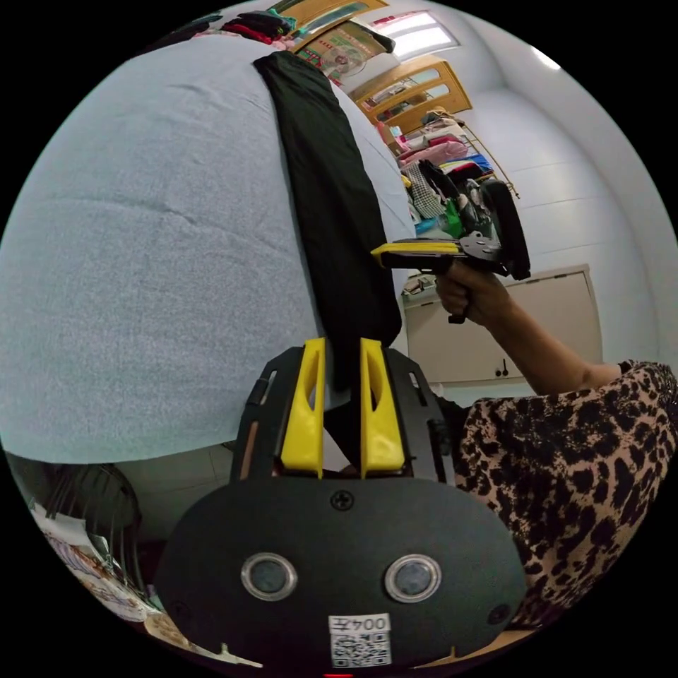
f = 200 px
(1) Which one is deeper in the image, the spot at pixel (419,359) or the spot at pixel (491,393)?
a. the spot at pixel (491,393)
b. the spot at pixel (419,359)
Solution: b.
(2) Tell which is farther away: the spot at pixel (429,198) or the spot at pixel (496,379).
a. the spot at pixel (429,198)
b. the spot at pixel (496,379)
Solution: b.
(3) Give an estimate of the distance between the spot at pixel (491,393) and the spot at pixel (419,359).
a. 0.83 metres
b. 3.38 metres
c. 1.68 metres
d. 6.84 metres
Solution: a.
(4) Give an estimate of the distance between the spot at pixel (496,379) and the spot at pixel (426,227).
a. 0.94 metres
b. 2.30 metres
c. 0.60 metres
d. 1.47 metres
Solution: d.
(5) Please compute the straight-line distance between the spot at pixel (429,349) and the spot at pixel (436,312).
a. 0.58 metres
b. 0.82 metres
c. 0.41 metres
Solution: c.
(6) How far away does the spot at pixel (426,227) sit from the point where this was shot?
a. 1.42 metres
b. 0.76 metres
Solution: a.
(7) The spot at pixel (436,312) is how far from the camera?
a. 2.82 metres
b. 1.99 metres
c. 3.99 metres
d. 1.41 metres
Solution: b.
